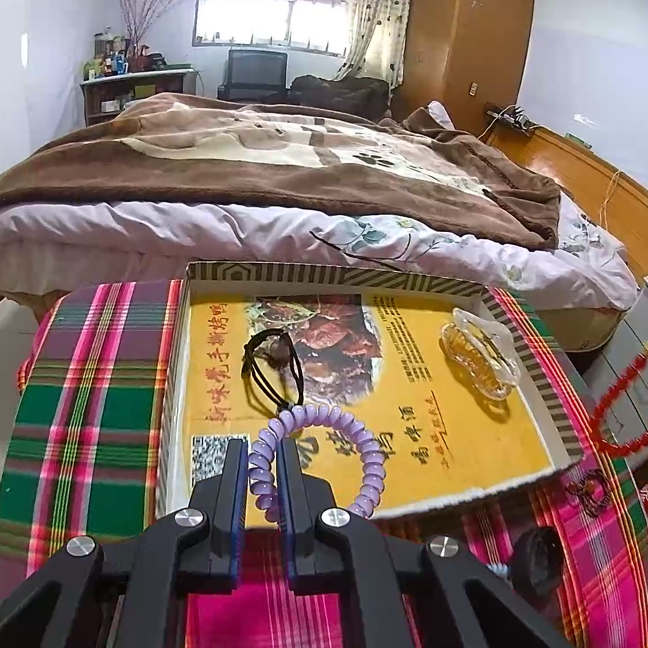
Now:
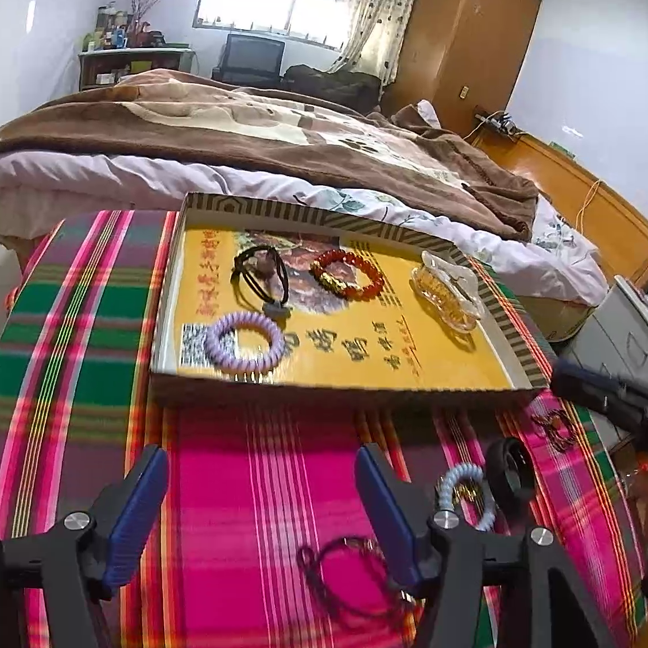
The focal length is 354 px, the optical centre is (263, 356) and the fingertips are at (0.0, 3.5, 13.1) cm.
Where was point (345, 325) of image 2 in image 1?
[369, 417]
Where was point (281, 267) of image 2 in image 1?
[295, 358]
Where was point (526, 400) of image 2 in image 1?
[562, 472]
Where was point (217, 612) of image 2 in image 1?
out of view
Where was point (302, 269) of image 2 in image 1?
[321, 347]
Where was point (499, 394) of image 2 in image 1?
[532, 483]
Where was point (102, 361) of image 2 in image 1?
[111, 484]
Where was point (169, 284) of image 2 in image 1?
[174, 385]
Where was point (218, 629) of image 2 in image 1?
out of view
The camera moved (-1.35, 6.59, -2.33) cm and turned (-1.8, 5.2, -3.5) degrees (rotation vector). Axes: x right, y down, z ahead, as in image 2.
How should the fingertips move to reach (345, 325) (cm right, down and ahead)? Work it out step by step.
Same point in image 1: (369, 417)
Lens distortion: small
With the camera's turn undone = (369, 417) rotated by (1.8, -5.2, 3.5) degrees = (331, 410)
Shift in y = 410 − 325 = 85 px
Pixels from centre = 410 − 356 = 54 px
Depth = (focal length × move down − pixels from centre × move ahead) ÷ shift = (354 × 6.59 − 54 × (-2.33)) ÷ 85 = (2332.86 − (-125.82)) ÷ 85 = 2458.68 ÷ 85 = 28.9 cm
Right of the camera ≈ 6.8 cm
Down from the camera ≈ -2.7 cm
From the fingertips = (right, down, depth) − fingertips = (6.8, -2.7, 28.9) − (0.0, 3.5, 13.1) = (6.8, -6.2, 15.8) cm
Would the fingertips close on that exact spot? no
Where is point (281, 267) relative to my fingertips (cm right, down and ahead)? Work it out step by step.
Same point in image 1: (295, 358)
Lens distortion: small
With the camera's turn undone = (295, 358) rotated by (1.8, -5.2, 3.5) degrees = (263, 348)
Shift in y = 348 − 267 = 81 px
Pixels from centre = 348 − 356 = -8 px
Depth = (focal length × move down − pixels from centre × move ahead) ÷ shift = (354 × 6.59 − (-8) × (-2.33)) ÷ 81 = (2332.86 − 18.64) ÷ 81 = 2314.22 ÷ 81 = 28.6 cm
Right of the camera ≈ 1.5 cm
Down from the camera ≈ -7.4 cm
From the fingertips = (right, down, depth) − fingertips = (1.5, -7.4, 28.6) − (0.0, 3.5, 13.1) = (1.5, -10.9, 15.5) cm
Would the fingertips close on that exact spot? no
